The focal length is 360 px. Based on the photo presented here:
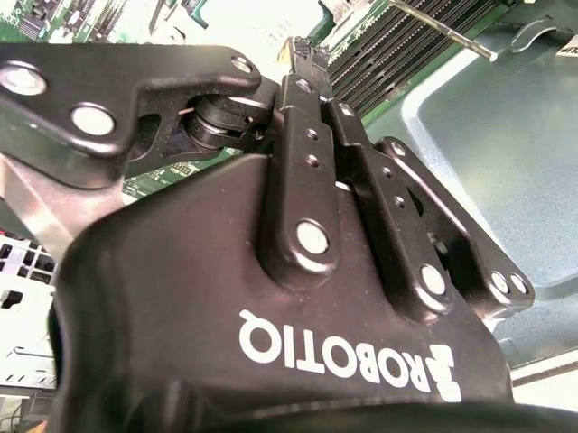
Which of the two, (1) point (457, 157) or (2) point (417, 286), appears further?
(1) point (457, 157)

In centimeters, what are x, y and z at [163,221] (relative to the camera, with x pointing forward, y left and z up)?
(6.8, 2.4, -0.1)

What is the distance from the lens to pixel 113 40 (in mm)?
161

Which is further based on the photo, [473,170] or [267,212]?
[473,170]

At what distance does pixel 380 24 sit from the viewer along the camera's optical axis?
6.65 inches

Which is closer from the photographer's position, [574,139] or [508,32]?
[574,139]

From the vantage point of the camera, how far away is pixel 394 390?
6.7cm

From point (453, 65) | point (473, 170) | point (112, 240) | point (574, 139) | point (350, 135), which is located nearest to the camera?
point (112, 240)

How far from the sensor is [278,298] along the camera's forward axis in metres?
0.07

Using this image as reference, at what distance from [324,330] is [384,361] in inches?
0.54

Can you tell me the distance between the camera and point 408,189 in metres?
0.11

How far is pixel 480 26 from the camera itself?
0.579 feet

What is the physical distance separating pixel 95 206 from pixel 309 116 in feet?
0.21

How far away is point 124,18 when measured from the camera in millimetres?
154

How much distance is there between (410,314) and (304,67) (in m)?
0.10

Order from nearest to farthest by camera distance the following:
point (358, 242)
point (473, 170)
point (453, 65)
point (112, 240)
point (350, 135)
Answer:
point (112, 240) → point (358, 242) → point (350, 135) → point (473, 170) → point (453, 65)

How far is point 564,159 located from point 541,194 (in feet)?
0.05

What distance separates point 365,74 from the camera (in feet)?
0.61

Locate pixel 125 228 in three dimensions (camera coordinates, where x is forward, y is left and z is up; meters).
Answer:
(0.064, 0.029, -0.002)

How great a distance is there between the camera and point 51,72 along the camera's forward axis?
76 mm

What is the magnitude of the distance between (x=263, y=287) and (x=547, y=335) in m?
0.10

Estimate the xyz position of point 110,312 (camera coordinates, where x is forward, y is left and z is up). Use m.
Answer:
(0.055, 0.027, -0.015)
